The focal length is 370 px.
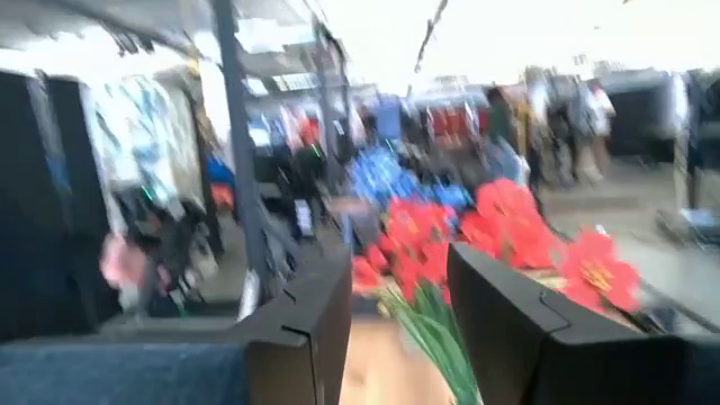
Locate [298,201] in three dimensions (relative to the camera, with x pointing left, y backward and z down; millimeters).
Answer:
(368, -2246, 14)

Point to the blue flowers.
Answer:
(383, 174)

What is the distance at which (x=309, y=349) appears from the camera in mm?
66

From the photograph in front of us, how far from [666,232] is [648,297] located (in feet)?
4.512

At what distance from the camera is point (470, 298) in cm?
8.7

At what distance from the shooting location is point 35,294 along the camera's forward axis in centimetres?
214.9

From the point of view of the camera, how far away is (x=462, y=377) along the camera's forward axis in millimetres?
316

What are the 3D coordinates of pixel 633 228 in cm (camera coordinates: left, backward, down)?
(-249.0, -326.6, 26.5)

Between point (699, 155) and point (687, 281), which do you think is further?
point (699, 155)

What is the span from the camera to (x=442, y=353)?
12.27 inches

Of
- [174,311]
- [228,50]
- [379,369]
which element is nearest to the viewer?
[379,369]

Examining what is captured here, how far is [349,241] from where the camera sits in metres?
2.146

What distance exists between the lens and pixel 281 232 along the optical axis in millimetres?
786

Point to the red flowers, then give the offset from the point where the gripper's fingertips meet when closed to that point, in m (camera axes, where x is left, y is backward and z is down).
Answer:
(428, 227), offset (-0.049, -0.202, 0.005)

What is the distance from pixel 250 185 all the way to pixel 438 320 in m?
0.550

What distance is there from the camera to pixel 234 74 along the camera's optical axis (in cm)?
69.4

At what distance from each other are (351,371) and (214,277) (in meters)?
2.973

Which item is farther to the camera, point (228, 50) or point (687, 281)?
point (687, 281)

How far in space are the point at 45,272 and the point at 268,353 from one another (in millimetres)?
2918
